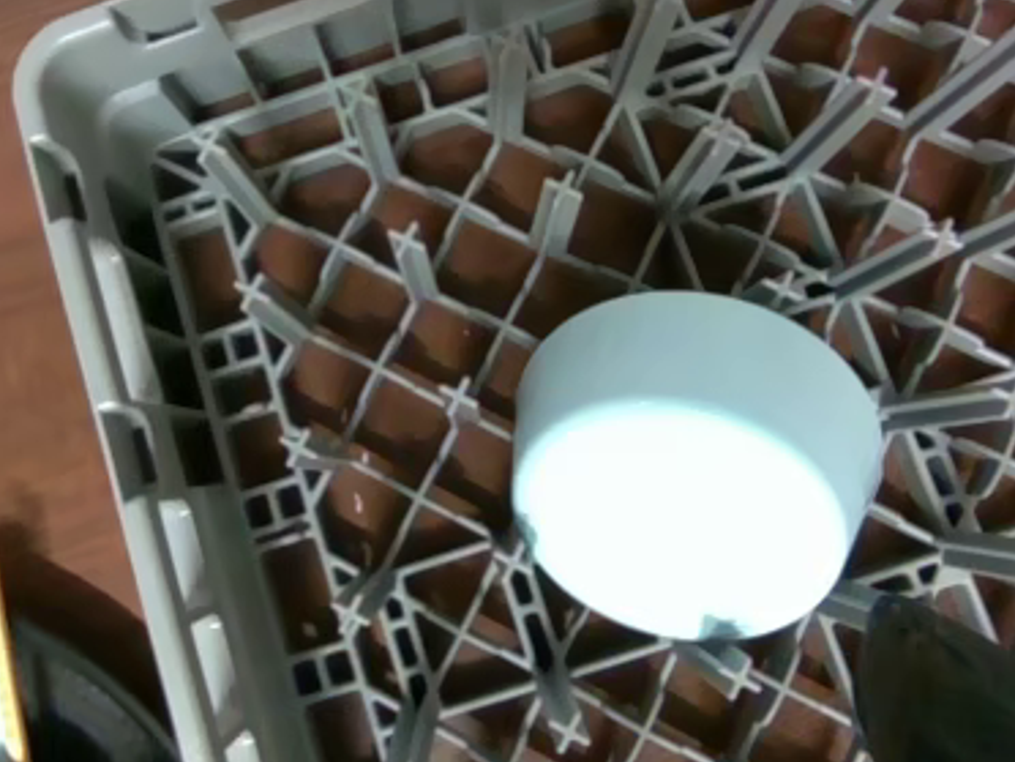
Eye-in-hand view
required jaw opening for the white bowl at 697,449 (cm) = 10.5
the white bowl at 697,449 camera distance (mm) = 247
